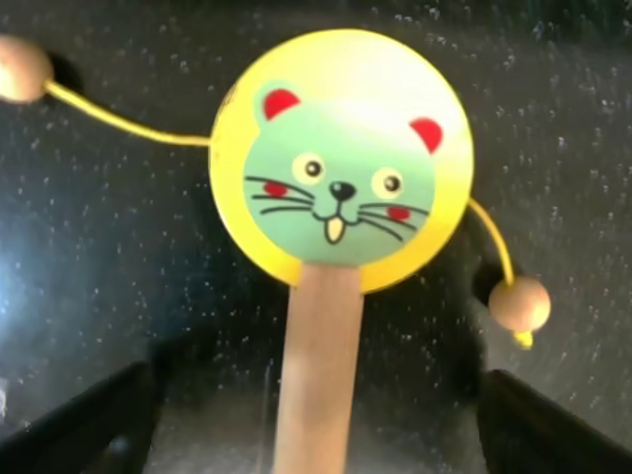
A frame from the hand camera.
* **estimated depth of the point at (572, 163):** 9.9 centimetres
* **the rattle drum seen at (340, 157) depth (from camera):** 8.6 centimetres
* **the point at (532, 265) camera distance:** 10.1 centimetres
* **distance camera to the point at (65, 112):** 9.2 centimetres
